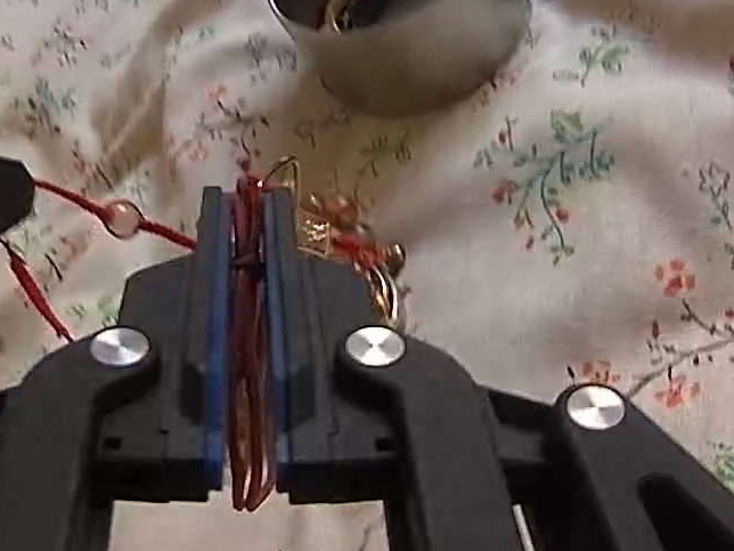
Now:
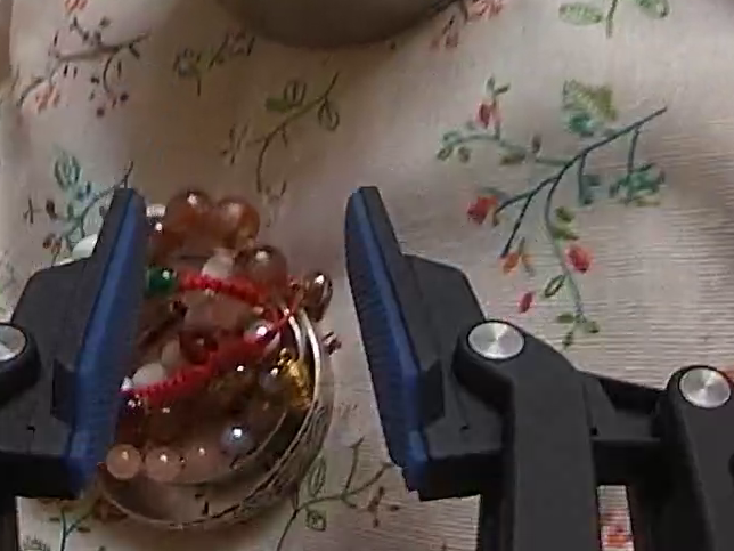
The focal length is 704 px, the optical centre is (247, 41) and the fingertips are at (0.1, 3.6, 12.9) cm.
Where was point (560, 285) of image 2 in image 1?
[550, 231]
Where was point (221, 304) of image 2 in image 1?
[333, 259]
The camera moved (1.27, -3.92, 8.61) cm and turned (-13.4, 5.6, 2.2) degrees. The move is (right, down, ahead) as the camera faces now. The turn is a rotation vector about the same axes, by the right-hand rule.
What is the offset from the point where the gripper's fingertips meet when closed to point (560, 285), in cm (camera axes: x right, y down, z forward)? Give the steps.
Same point in image 1: (550, 231)
Lens distortion: large, but it has little effect on this depth
Corrected for the turn = (550, 231) rotated by (13.4, -5.6, -2.2) degrees = (467, 49)
Shift in y = 49 - 285 = -236 px
Pixels from centre = 49 - 41 = 8 px
Depth = (focal length * move down - pixels from centre * move ahead) / shift = (704 * (-3.92) - 8 * 8.61) / (-236) = (-2759.68 - 68.88) / (-236) = -2828.56 / (-236) = 12.0 cm
Right of the camera: about 6.0 cm
Down from the camera: about 4.7 cm
Offset = (right, down, depth) - fingertips = (6.0, 4.7, 12.0) - (0.1, 3.6, 12.9) = (5.9, 1.1, -0.9) cm
If I closed now, would that point be between the fingertips? no
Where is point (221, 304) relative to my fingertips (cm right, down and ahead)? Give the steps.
Same point in image 1: (333, 259)
Lens distortion: small
Corrected for the turn = (333, 259) rotated by (13.4, -5.6, -2.2) degrees = (266, 85)
Shift in y = 85 - 304 = -219 px
Pixels from centre = 85 - 41 = 44 px
Depth = (focal length * move down - pixels from centre * move ahead) / shift = (704 * (-3.92) - 44 * 8.61) / (-219) = (-2759.68 - 378.84) / (-219) = -3138.52 / (-219) = 14.3 cm
Right of the camera: about -0.5 cm
Down from the camera: about 5.6 cm
Offset = (right, down, depth) - fingertips = (-0.5, 5.6, 14.3) - (0.1, 3.6, 12.9) = (-0.6, 2.0, 1.4) cm
If I closed now, would that point be between the fingertips? no
